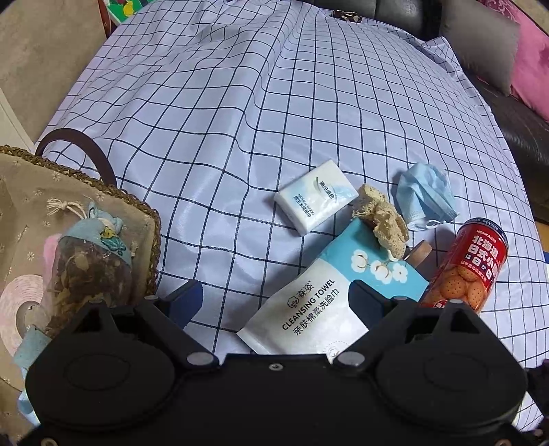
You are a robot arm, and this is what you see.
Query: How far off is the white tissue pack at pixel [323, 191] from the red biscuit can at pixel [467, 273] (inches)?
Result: 6.7 in.
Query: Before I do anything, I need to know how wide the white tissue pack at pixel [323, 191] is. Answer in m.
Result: 0.049 m.
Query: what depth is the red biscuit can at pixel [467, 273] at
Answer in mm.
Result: 192 mm.
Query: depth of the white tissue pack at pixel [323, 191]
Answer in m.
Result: 0.255 m.
